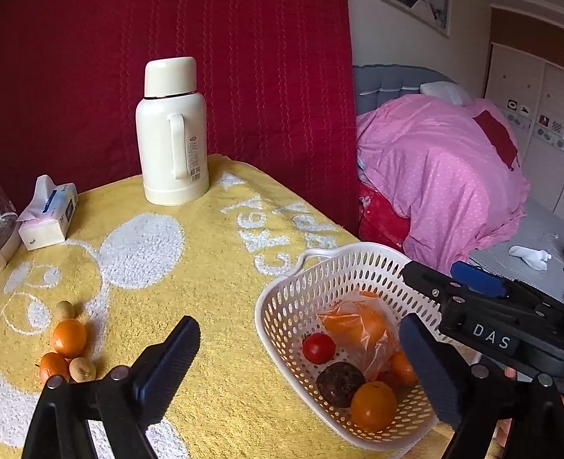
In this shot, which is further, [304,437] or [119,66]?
[119,66]

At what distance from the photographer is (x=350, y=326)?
20.9cm

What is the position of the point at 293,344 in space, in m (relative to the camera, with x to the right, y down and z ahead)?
(0.009, 0.108, 0.231)

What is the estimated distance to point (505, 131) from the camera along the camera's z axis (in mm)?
1328

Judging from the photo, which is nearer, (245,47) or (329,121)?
(245,47)

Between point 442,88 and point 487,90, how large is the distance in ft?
6.668

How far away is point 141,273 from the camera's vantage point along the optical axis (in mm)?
292

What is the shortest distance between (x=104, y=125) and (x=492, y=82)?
4.114m

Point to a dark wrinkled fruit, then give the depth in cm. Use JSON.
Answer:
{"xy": [339, 383], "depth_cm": 18.2}

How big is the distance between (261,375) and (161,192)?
0.333 meters

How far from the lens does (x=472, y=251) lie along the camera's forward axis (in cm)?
88.3

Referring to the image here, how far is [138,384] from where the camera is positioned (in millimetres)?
64

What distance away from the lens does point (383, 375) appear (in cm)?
18.7

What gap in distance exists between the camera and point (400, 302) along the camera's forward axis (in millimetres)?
245

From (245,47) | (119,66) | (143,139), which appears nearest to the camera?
(143,139)

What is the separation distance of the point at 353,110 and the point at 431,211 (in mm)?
596

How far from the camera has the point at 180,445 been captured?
14.5cm

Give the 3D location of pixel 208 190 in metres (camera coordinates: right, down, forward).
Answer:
(-0.137, -0.072, 0.470)

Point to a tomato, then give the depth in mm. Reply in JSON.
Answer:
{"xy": [319, 347], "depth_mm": 211}
